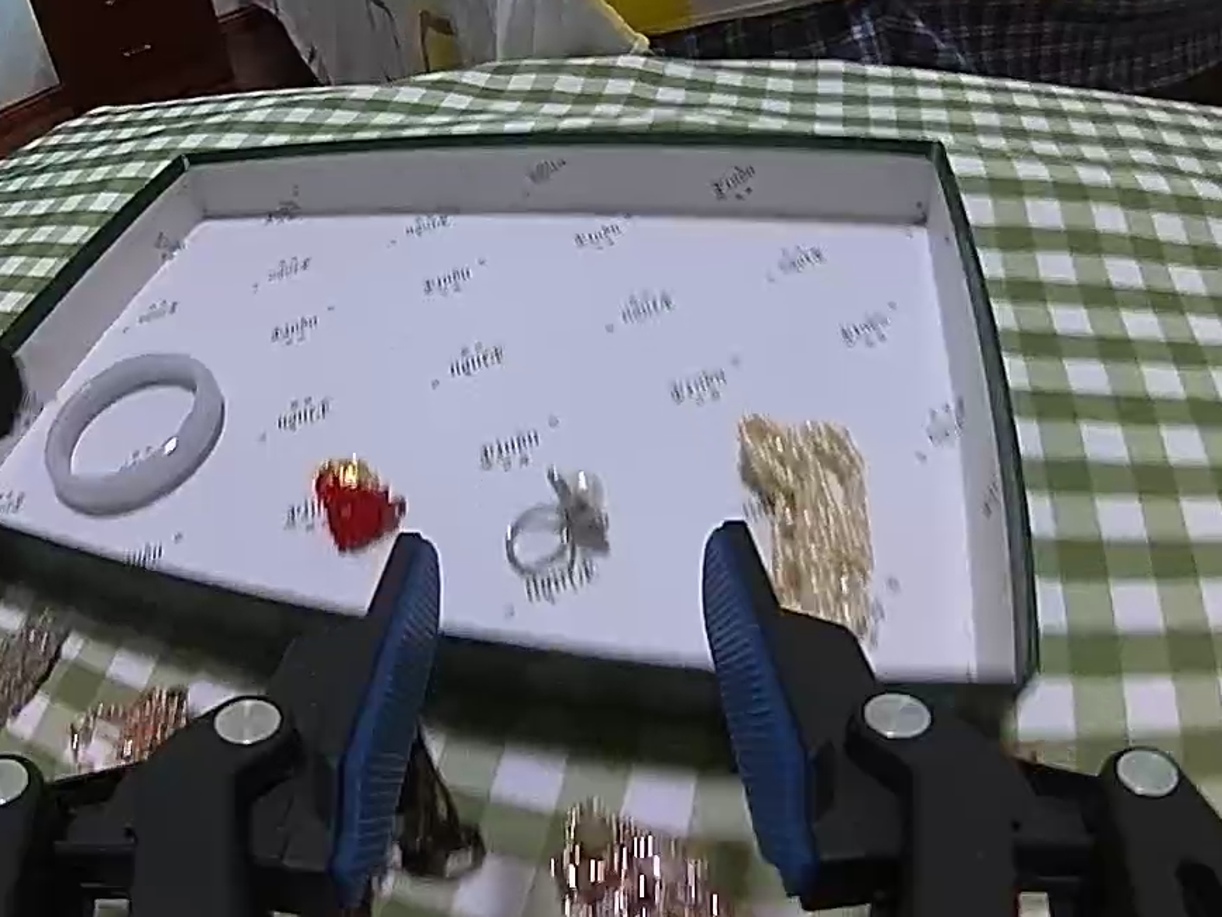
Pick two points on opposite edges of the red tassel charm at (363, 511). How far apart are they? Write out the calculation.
Actual span ≈ 2.5 cm
Edge pixels: (340, 459), (377, 540)
Span in pixels = √((377 − 340)² + (540 − 459)²) = 89 px
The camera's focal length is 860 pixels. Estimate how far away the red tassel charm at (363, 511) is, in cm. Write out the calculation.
Distance from the camera = focal length × actual span / span in pixels = 860 × 2.5 / 89 = 24.2 cm
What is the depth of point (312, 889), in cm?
6.2
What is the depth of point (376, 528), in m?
0.228
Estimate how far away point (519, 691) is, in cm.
17.9
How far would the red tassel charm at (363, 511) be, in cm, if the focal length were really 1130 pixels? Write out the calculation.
Distance from the camera = focal length × actual span / span in pixels = 1130 × 2.5 / 89 = 31.7 cm
